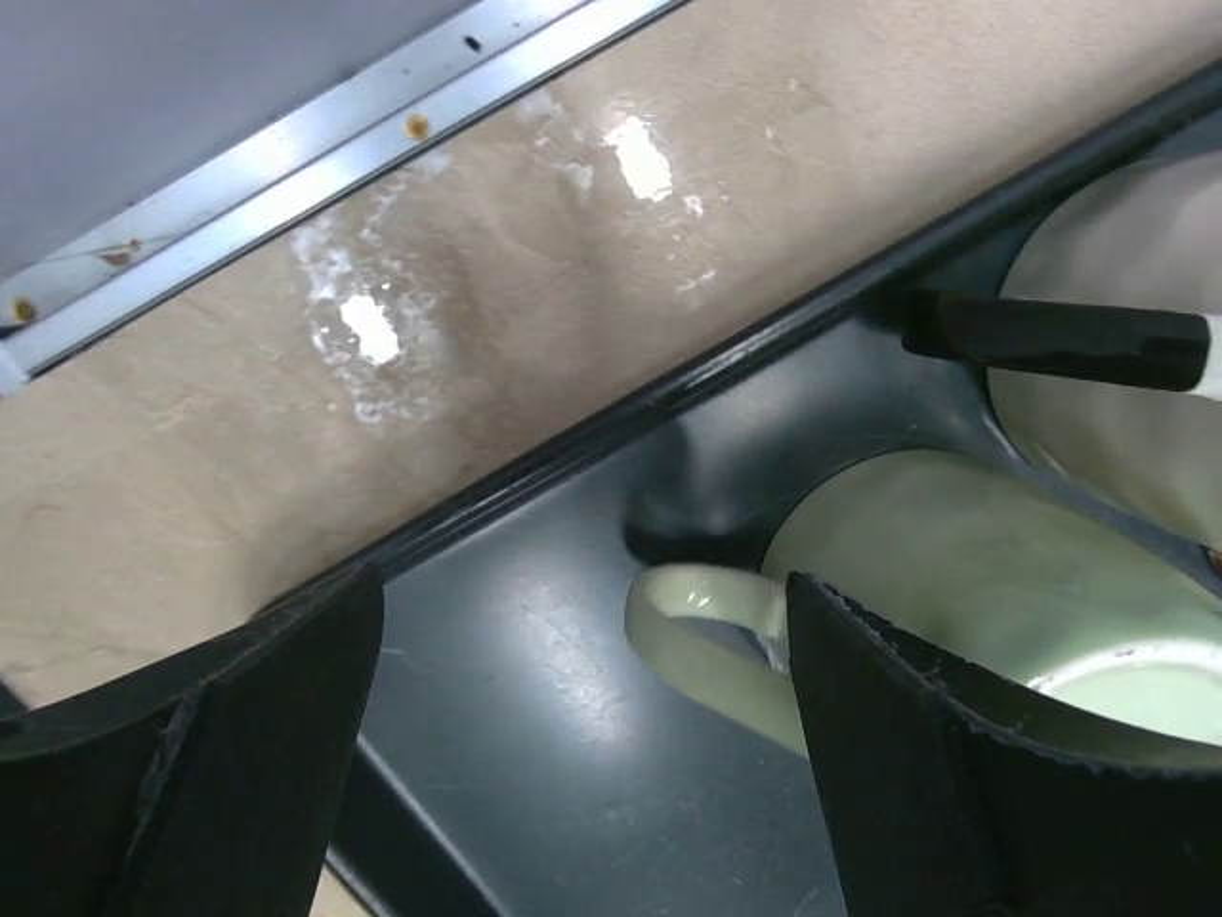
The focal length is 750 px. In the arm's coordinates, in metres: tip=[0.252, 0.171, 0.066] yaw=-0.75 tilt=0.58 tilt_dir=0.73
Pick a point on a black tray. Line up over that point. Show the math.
Black tray: at (531, 778)
Where the gripper would land: (577, 502)
Error right in the image ~ -0.014 m
Error up in the image ~ -0.089 m
Image right, in the arm's axes = (cos(yaw), sin(yaw)) = (cos(-0.75), sin(-0.75)) = (0.732, -0.682)
Image up, in the arm's axes = (-sin(yaw), cos(yaw)) = (0.682, 0.732)
Move = error right * image right + error up * image up = -0.014 * (0.732, -0.682) + (-0.089) * (0.682, 0.732) = (-0.071, -0.056) m
Target = tip + move = (0.252, 0.171) + (-0.071, -0.056) = (0.181, 0.115) m
Length of the move = sqrt((-0.071)**2 + (-0.056)**2) = 0.090 m
Already lined up (within 0.02 m)? 0.090 >= 0.02, so no
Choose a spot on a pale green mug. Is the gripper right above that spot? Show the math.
Pale green mug: at (948, 545)
Where the gripper would land: (577, 502)
Error right in the image ~ 0.075 m
Error up in the image ~ 0.007 m (measured in the arm's xy plane; from this camera angle, the point appears below the landing spot)
Image right, in the arm's axes = (cos(yaw), sin(yaw)) = (cos(-0.75), sin(-0.75)) = (0.732, -0.682)
Image up, in the arm's axes = (-sin(yaw), cos(yaw)) = (0.682, 0.732)
Move = error right * image right + error up * image up = 0.075 * (0.732, -0.682) + 0.007 * (0.682, 0.732) = (0.060, -0.046) m
Target = tip + move = (0.252, 0.171) + (0.060, -0.046) = (0.312, 0.125) m
Length of the move = sqrt(0.060**2 + (-0.046)**2) = 0.076 m
Lined up (within 0.02 m)? 0.076 >= 0.02, so no
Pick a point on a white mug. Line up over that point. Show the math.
White mug: at (1135, 239)
Where the gripper would land: (577, 502)
Error right in the image ~ 0.115 m
Error up in the image ~ 0.069 m
Image right, in the arm's axes = (cos(yaw), sin(yaw)) = (cos(-0.75), sin(-0.75)) = (0.732, -0.682)
Image up, in the arm's axes = (-sin(yaw), cos(yaw)) = (0.682, 0.732)
Move = error right * image right + error up * image up = 0.115 * (0.732, -0.682) + 0.069 * (0.682, 0.732) = (0.131, -0.028) m
Target = tip + move = (0.252, 0.171) + (0.131, -0.028) = (0.383, 0.143) m
Length of the move = sqrt(0.131**2 + (-0.028)**2) = 0.134 m
Already lined up (within 0.02 m)? 0.134 >= 0.02, so no
